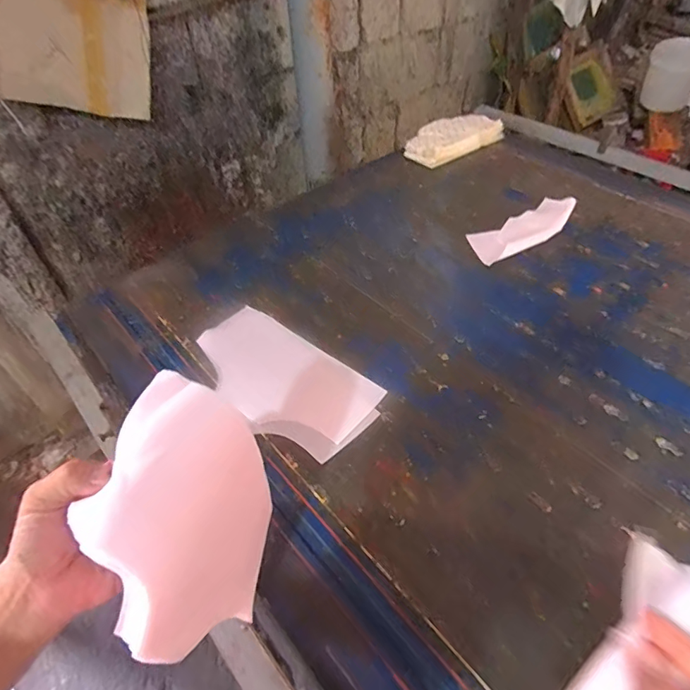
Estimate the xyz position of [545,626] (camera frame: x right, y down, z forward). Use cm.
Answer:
(21.9, 30.7, 50.7)

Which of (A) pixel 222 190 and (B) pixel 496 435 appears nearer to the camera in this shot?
(B) pixel 496 435

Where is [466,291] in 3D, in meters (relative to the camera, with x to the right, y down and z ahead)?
(0.230, -0.102, 0.877)

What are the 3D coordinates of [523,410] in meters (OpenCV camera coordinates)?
(0.268, 0.099, 0.699)

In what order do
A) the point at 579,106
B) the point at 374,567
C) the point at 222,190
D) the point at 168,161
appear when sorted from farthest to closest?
the point at 579,106 > the point at 222,190 > the point at 168,161 > the point at 374,567

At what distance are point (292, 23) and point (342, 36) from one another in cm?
36.3

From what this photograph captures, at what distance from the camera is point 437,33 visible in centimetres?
188.2

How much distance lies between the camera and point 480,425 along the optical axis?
0.682 m

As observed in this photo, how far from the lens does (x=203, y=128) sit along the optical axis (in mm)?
1502

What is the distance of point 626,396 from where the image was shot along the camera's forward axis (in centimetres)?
71.2

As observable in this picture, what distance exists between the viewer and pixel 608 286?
89.0cm

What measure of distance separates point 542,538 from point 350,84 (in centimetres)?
170.6

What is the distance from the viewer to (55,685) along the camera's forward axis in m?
1.298

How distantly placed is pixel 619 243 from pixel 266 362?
783 mm

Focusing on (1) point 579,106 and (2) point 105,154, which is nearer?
(2) point 105,154

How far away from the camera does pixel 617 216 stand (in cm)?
103.9

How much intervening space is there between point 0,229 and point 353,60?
1289 mm

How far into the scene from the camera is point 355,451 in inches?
26.01

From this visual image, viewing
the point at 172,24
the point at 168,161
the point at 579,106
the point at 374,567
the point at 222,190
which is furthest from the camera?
the point at 579,106

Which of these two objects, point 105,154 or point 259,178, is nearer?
point 105,154

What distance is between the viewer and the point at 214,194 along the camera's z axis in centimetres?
165.1

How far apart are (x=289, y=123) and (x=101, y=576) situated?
64.10 inches

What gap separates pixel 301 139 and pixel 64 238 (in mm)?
831
